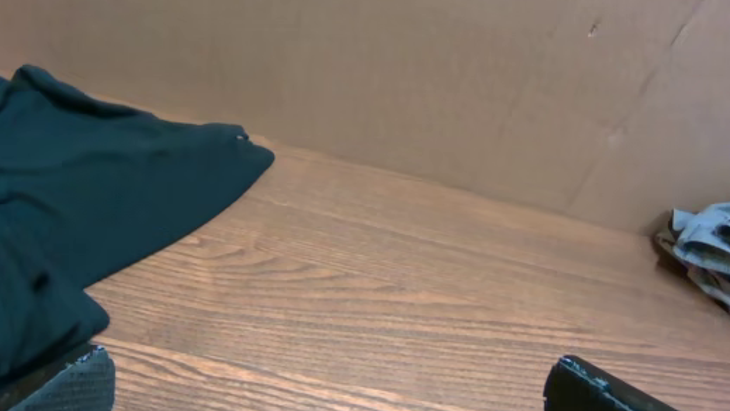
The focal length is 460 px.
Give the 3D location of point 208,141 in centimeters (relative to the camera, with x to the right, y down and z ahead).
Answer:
(-16.7, -6.8, 47.8)

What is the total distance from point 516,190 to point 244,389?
49.5 cm

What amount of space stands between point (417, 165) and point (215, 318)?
1.258 ft

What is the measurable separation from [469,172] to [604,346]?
0.282 m

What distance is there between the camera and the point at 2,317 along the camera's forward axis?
209 mm

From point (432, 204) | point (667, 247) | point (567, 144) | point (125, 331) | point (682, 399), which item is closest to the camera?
point (125, 331)

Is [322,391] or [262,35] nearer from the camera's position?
[322,391]

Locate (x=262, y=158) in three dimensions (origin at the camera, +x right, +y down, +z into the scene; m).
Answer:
(-0.119, -0.054, 0.522)

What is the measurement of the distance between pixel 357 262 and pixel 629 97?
1.363 ft

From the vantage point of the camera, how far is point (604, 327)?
458mm

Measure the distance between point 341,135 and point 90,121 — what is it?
29.3 cm

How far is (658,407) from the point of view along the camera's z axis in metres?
0.072

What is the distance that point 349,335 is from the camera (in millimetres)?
341

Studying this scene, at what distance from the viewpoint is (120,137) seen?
0.435 m

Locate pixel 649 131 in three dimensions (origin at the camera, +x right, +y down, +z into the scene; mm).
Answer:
(366, -95, 614)

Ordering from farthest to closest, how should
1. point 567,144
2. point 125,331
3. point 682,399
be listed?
point 567,144 > point 682,399 > point 125,331

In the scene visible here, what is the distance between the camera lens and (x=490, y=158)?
62.7cm

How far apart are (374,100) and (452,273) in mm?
244

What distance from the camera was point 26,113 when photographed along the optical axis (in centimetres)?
43.9

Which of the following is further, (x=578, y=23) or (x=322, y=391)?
(x=578, y=23)

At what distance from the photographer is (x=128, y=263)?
1.082ft

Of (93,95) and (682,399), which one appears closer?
(682,399)

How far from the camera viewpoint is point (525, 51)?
0.551 metres
